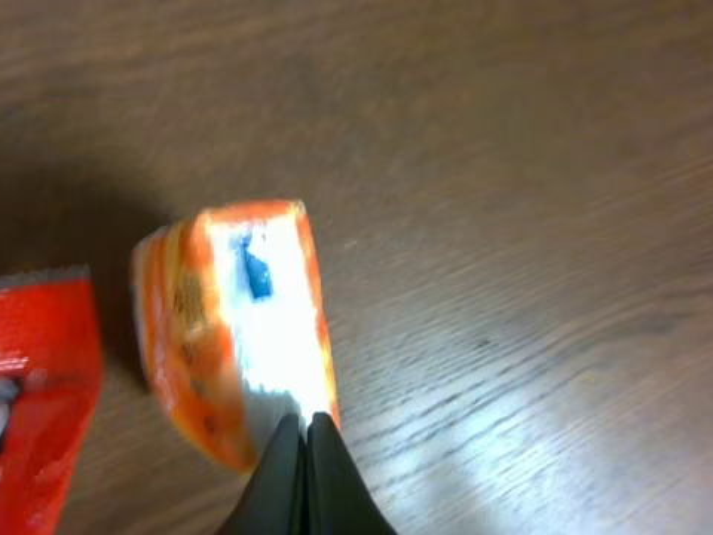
depth at the spot at 492,79: 213 mm
the spot at 652,173 depth value: 251 mm
real distance the spot at 352,492 to the spot at 119,283: 118 mm
the spot at 652,173 ↔ the spot at 198,465 distance: 247 mm
depth of the spot at 119,283: 150 mm
